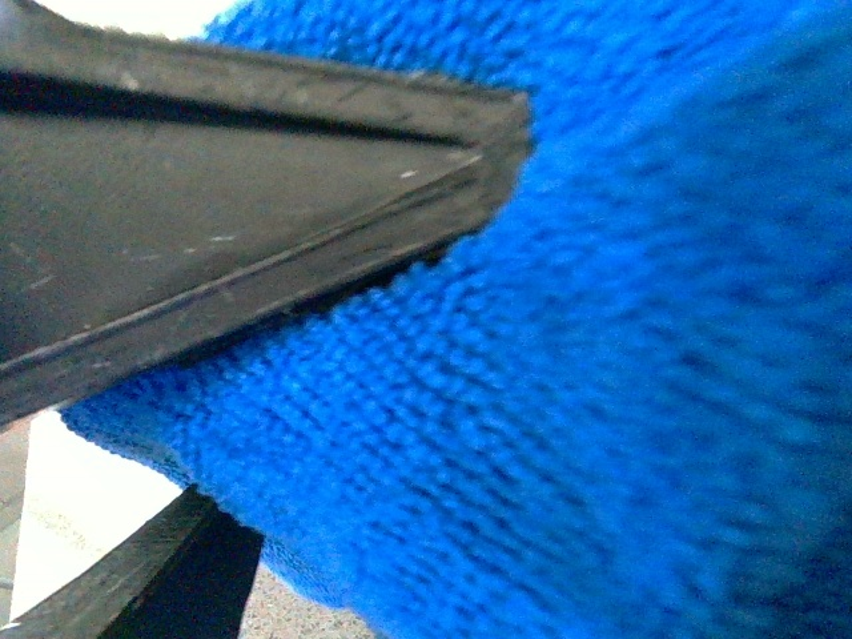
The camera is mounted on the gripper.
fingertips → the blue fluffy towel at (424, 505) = 41 millimeters
